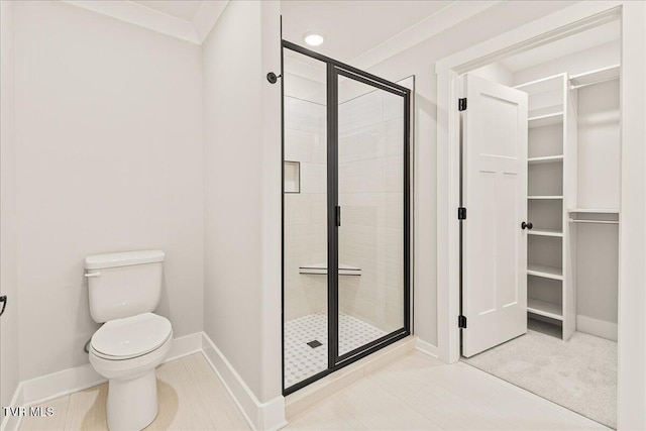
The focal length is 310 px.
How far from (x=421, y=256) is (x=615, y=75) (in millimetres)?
2119

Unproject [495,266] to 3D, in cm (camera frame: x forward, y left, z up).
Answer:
(245, -134, -40)

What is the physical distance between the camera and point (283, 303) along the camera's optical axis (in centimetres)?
176

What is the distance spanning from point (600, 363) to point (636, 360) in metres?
1.05

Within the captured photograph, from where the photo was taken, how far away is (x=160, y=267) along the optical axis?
211 cm

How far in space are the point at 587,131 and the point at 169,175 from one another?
11.5 ft

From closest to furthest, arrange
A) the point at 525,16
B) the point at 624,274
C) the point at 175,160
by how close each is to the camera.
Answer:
the point at 624,274, the point at 525,16, the point at 175,160

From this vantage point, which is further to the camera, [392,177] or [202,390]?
[392,177]

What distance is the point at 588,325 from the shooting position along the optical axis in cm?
278

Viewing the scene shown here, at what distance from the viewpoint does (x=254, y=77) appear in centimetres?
159

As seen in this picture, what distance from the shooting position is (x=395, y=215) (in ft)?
8.02

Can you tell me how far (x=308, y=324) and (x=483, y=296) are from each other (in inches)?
53.2

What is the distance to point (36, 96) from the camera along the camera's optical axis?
5.97ft

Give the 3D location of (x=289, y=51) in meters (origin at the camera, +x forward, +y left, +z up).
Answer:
(1.80, 0.19, 0.94)

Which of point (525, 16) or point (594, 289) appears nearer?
point (525, 16)

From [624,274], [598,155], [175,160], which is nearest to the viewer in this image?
[624,274]

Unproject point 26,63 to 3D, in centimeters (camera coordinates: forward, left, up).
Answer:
(179, 169, 87)

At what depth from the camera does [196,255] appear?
2410 millimetres

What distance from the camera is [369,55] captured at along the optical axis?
2717 mm

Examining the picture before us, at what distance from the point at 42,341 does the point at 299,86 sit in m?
2.17

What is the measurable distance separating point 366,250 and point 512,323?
144 cm

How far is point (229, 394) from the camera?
6.19 ft

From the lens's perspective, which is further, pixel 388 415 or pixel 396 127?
pixel 396 127
